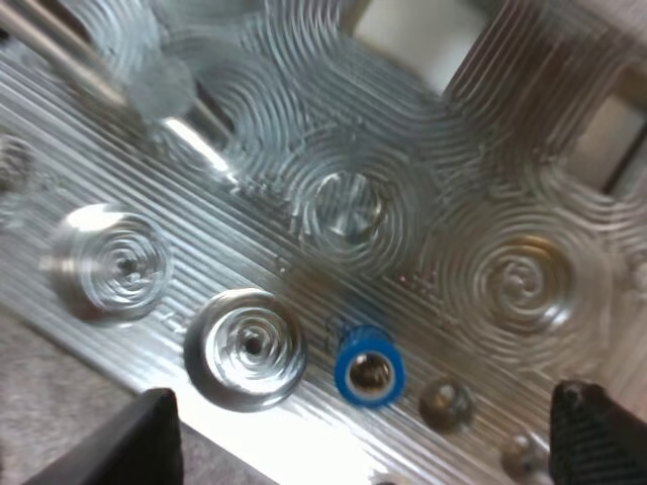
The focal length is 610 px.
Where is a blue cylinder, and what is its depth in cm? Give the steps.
Pixel: (369, 368)
Edges: (336, 366), (403, 366)
Span in pixels = 403 - 336 = 67 px
Real span ≈ 1.7 cm
Distance from the camera = focal length × real span / span in pixels = 610 × 1.7 / 67 = 15.5 cm
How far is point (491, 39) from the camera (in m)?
0.20
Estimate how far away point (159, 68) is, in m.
0.19
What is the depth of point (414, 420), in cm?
19.5
